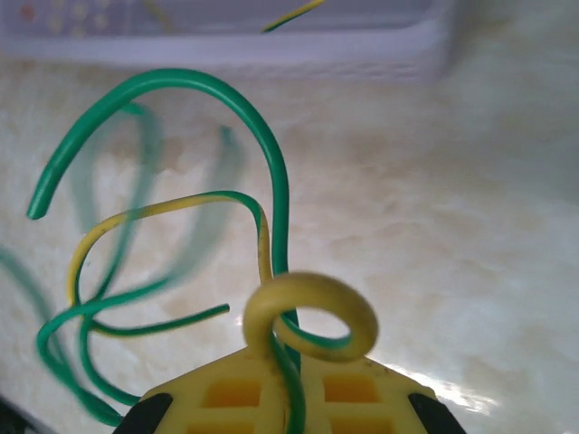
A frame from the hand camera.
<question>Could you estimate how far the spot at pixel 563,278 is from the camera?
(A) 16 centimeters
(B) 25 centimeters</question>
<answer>(A)</answer>
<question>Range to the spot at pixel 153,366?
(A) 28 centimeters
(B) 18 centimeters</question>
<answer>(A)</answer>
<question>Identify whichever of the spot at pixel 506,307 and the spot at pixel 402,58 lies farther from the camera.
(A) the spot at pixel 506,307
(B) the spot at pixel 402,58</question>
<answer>(A)</answer>
